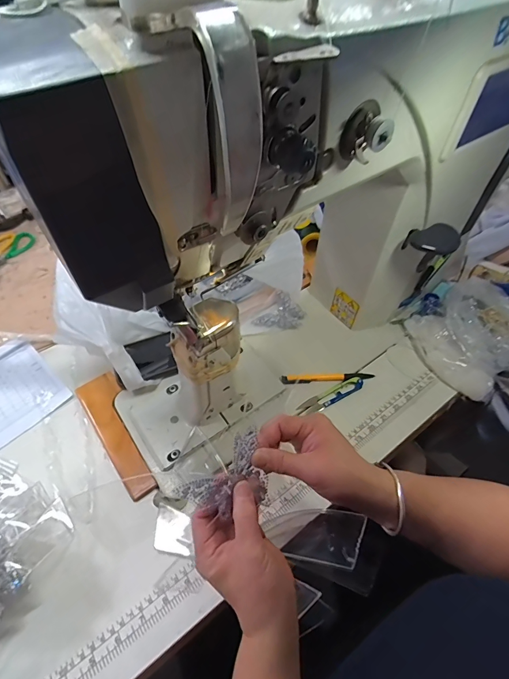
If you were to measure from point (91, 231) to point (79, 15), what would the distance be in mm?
99

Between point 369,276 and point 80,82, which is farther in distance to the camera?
point 369,276

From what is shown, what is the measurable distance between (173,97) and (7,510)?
48.5 cm

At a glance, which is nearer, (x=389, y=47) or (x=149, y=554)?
(x=389, y=47)

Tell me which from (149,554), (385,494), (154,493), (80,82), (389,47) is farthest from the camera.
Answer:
(154,493)

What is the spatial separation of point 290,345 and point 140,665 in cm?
41.2

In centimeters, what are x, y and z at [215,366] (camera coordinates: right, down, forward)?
(-4.4, 2.9, 40.2)

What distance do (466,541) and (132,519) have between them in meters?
0.352

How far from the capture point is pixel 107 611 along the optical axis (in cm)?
36.7

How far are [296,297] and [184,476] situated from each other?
1.082 ft

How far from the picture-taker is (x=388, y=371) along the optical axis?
55.4 cm

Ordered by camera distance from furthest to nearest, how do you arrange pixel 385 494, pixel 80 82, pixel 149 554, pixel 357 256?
pixel 357 256 > pixel 149 554 > pixel 385 494 > pixel 80 82

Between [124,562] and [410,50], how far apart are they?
0.518 m

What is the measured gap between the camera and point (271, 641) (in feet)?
0.966

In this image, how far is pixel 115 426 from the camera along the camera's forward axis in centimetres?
49.3

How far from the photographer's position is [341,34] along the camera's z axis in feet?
0.686

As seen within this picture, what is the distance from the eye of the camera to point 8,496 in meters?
0.445

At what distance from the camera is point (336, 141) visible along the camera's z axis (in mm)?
258

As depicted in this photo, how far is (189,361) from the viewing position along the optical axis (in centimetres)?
38.3

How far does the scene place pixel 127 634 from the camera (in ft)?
1.166

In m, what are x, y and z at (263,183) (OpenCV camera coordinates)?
(0.006, -0.104, 0.240)

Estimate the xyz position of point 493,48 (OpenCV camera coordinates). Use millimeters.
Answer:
(189, -230, 284)

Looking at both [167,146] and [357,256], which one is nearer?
[167,146]
